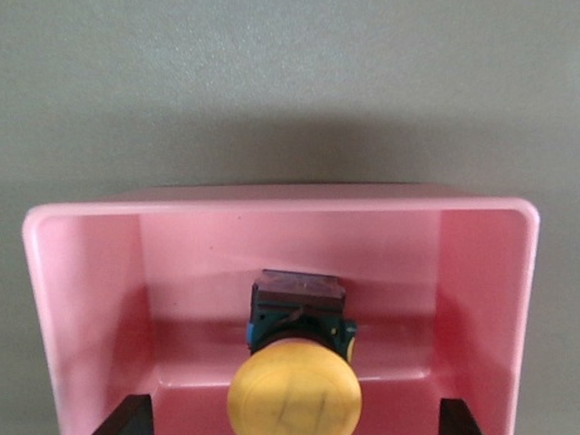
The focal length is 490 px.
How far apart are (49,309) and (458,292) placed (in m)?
0.144

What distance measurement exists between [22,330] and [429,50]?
21.1 cm

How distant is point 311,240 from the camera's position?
211mm

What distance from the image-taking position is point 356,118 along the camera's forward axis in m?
0.201

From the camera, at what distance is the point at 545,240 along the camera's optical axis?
0.211 metres

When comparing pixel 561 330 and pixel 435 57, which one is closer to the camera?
pixel 435 57

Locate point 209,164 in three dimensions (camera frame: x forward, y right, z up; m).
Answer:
(0.205, -0.033, 0.022)

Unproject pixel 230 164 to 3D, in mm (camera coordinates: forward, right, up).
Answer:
(205, -24, 22)

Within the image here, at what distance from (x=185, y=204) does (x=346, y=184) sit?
0.084 metres

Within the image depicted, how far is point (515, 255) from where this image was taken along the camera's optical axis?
14.7cm

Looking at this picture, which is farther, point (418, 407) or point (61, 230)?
point (418, 407)

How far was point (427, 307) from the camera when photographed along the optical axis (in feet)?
0.714

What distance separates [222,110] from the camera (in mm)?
200

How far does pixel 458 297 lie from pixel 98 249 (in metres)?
0.136

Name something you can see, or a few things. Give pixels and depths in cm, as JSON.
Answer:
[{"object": "pink tray", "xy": [83, 307], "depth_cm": 16.0}, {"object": "yellow button", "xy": [293, 405], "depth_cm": 13.7}]

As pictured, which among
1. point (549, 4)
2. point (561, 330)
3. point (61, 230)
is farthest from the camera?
point (561, 330)

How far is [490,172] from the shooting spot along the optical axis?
0.672 ft

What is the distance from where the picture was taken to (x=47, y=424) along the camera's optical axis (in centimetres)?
23.1
